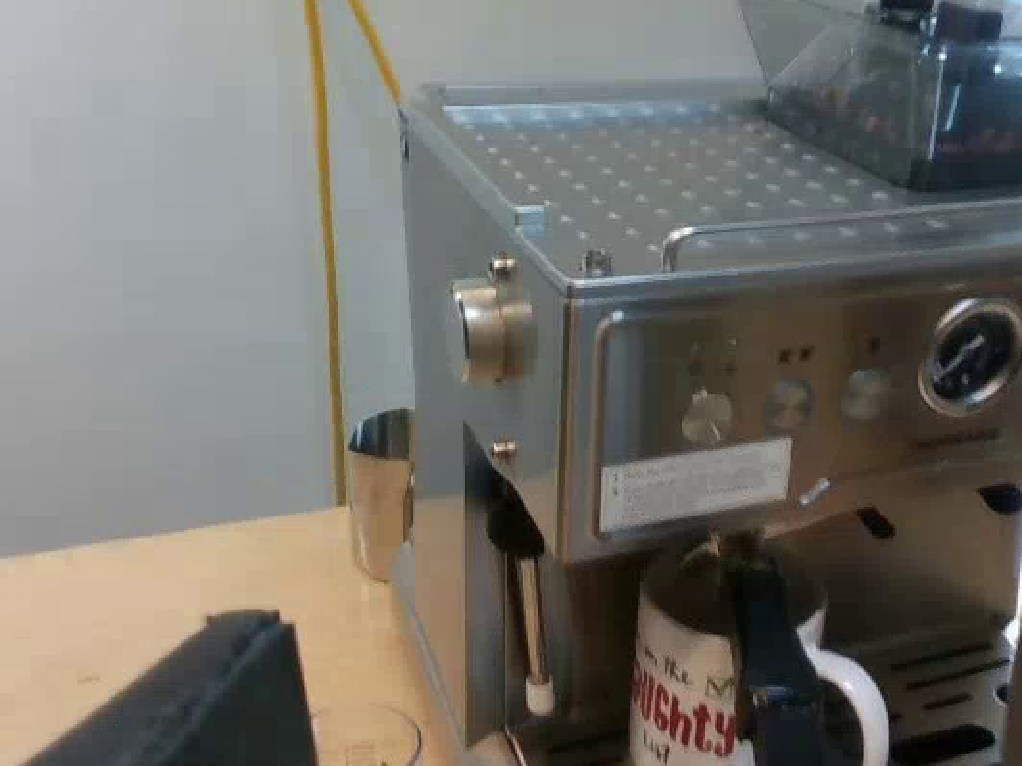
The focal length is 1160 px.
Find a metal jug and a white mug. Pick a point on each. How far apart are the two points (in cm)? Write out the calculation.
Metal jug: at (381, 490), depth: about 70.6 cm
White mug: at (677, 692), depth: about 48.8 cm
Offset in the image plane: about 18.5 cm
Depth offset = 70.6 - 48.8 = 21.8 cm
Total distance = sqrt(offset in the image plane^2 + depth offset^2) = sqrt(18.5^2 + 21.8^2) = 28.6 cm
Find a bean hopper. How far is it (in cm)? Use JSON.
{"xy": [961, 79], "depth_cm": 42.1}
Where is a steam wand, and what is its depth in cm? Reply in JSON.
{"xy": [533, 621], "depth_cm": 50.6}
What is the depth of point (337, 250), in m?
1.043
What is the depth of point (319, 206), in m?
1.022
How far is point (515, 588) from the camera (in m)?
0.515
